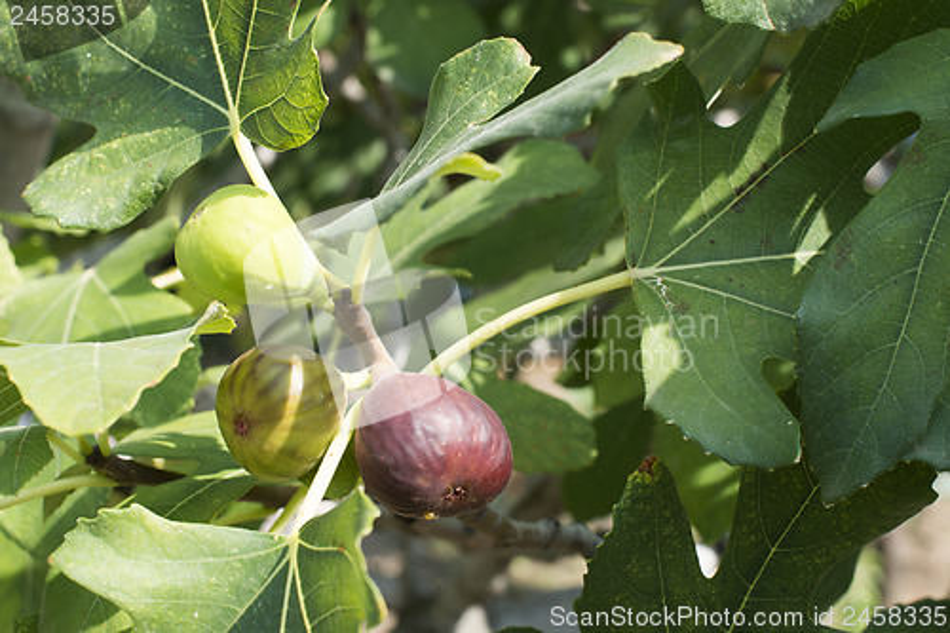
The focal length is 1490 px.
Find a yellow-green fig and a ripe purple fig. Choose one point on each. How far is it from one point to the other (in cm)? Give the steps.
Yellow-green fig: pixel (246, 249), depth ≈ 43.1 cm
Ripe purple fig: pixel (430, 447), depth ≈ 42.9 cm
Gap in the image plane ≈ 7.8 cm
Depth gap = 43.1 - 42.9 = 0.2 cm
Straight-line distance = √(gap in the image plane² + depth gap²) = √(7.8² + 0.2²) = 7.8 cm
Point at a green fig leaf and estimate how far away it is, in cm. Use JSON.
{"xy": [496, 92], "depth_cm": 45.0}
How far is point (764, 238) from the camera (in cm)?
50.0
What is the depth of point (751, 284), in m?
0.493
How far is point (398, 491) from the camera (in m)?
0.433
